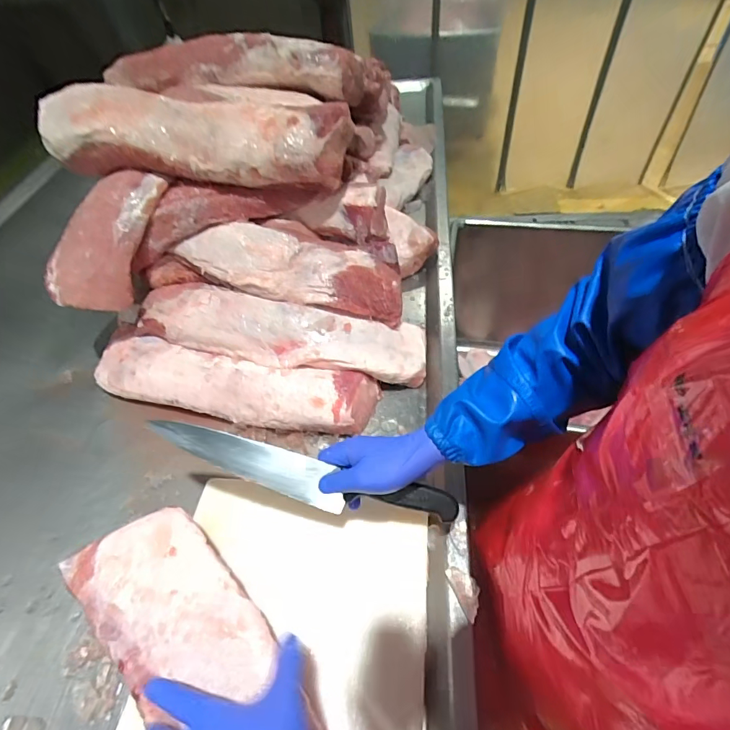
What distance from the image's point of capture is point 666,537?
203 millimetres

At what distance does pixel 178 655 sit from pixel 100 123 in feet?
2.317

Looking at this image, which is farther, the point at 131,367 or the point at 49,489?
the point at 131,367

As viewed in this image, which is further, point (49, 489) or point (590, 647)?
point (49, 489)

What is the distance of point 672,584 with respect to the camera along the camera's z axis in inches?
7.87

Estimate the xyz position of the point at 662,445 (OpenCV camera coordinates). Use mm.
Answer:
(146, 40, 216)

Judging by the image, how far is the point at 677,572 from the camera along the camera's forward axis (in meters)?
0.197

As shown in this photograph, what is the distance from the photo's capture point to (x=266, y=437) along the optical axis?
0.660 meters

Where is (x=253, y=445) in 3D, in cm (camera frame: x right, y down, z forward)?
(-13.0, 9.4, 50.8)

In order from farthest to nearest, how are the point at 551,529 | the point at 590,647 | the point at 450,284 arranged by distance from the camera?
the point at 450,284
the point at 551,529
the point at 590,647

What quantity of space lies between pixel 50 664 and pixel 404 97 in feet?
5.597

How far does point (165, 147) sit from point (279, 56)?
0.891 feet

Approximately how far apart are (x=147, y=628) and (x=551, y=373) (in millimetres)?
461

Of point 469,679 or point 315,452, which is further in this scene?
point 315,452

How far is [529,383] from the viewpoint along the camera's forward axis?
421mm

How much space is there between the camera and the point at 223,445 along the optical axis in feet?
1.665

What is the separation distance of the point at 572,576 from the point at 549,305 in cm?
124.5

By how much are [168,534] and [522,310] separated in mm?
1243

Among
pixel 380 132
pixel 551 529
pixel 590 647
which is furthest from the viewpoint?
pixel 380 132

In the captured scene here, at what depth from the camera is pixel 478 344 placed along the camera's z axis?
1501mm

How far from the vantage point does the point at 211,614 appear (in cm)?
43.8

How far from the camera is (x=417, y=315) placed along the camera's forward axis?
32.18 inches

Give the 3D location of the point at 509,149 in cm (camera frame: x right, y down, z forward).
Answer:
(66.2, -99.0, 201.6)
